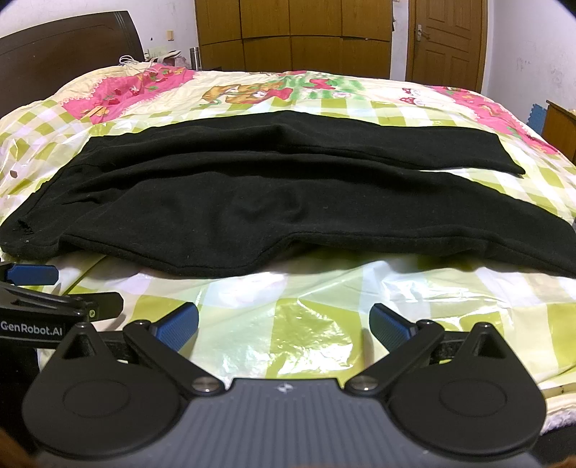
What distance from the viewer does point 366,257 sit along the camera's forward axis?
205 mm

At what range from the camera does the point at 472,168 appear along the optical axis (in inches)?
12.50

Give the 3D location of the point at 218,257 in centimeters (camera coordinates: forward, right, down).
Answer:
(21.2, -5.3, 1.0)

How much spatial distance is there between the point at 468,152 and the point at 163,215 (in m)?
0.424

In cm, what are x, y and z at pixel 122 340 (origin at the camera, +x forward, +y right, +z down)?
(8.2, -5.9, 3.4)

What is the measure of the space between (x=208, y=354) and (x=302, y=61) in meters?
2.453

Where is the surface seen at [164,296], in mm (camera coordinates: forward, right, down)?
(186, -89, 37)

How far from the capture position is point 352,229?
21.9 centimetres

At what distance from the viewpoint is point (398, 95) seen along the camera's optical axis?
643 millimetres

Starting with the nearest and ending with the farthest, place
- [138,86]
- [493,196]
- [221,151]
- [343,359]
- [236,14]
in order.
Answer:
1. [343,359]
2. [493,196]
3. [221,151]
4. [138,86]
5. [236,14]

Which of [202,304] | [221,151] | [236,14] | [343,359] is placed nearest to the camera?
[343,359]

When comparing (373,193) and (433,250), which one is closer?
(433,250)

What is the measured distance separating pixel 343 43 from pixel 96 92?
1.944 metres

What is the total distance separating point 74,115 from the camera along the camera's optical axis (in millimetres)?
614

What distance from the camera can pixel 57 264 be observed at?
0.684 feet

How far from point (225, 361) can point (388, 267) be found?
131mm

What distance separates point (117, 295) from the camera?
14.9cm

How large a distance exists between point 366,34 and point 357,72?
36.9 centimetres

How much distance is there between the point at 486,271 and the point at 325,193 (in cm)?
17.5

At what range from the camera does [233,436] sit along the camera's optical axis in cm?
4.0

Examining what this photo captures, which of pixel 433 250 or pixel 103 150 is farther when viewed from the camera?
pixel 103 150

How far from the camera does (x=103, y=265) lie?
0.703 feet

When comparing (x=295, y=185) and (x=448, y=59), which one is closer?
(x=295, y=185)
